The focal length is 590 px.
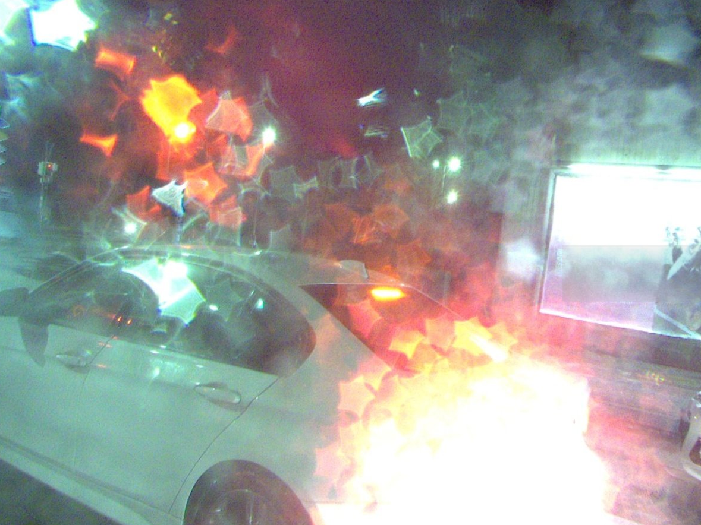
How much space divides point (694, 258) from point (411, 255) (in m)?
7.94

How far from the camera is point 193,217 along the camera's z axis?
497 inches

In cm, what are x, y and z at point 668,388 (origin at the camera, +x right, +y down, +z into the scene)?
(433, 166, 785)

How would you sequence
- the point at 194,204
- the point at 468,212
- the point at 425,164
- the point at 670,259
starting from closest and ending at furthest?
the point at 670,259 < the point at 194,204 < the point at 468,212 < the point at 425,164

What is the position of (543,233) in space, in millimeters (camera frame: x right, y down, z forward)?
(3611, -521, 10838)

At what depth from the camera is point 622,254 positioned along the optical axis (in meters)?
9.97

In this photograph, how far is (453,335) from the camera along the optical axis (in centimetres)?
328

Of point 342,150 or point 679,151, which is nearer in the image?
point 679,151

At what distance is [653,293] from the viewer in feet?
32.0

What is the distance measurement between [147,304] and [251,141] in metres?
73.0

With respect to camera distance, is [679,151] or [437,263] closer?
[679,151]

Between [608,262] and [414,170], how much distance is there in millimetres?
27783

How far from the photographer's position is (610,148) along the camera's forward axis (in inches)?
404

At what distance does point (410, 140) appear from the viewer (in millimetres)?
36528

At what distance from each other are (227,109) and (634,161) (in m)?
56.1

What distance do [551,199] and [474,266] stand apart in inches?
151

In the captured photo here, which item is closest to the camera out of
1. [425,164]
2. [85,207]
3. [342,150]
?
[342,150]

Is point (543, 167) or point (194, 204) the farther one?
point (194, 204)

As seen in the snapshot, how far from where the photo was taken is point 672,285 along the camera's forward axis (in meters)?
9.59

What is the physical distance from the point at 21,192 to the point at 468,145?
1439 inches

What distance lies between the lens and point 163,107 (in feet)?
211

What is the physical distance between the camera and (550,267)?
34.9 ft

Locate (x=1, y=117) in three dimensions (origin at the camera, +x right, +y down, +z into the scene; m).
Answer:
(-14.83, -5.94, 25.54)
